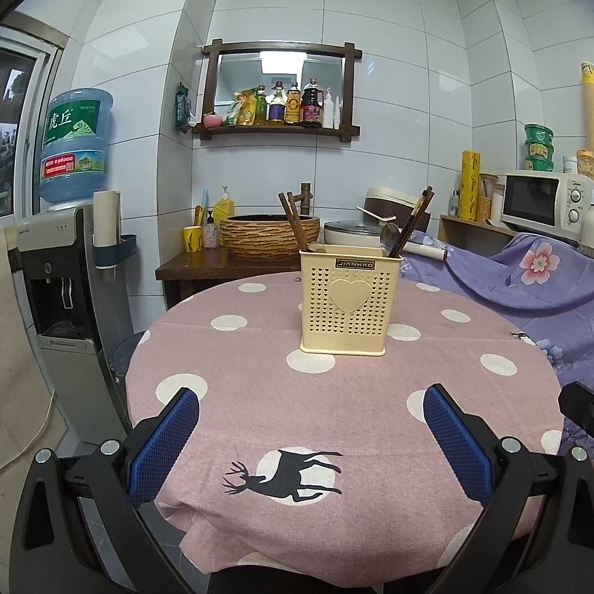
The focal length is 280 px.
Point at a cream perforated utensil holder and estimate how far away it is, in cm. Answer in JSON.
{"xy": [349, 302], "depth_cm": 39.8}
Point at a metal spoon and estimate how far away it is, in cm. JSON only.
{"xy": [389, 236], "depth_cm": 40.0}
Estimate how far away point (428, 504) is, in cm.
18.9
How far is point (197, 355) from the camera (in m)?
0.405
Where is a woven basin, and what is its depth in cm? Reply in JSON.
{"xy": [267, 236], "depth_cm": 90.2}
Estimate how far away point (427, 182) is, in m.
1.307
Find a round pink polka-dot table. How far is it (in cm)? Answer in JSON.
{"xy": [358, 411], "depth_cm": 31.3}
